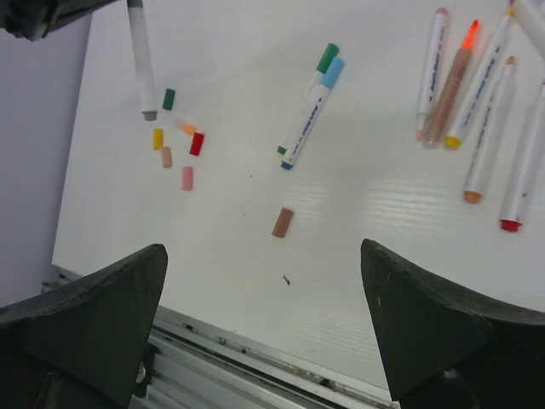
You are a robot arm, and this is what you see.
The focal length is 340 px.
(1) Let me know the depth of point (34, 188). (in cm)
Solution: 66.5 cm
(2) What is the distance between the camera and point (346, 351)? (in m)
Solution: 0.298 m
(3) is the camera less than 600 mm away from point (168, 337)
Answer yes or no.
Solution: yes
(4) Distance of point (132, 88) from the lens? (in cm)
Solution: 57.8 cm
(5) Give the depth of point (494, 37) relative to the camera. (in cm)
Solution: 25.5 cm
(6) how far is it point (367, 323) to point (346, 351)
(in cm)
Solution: 3.3 cm
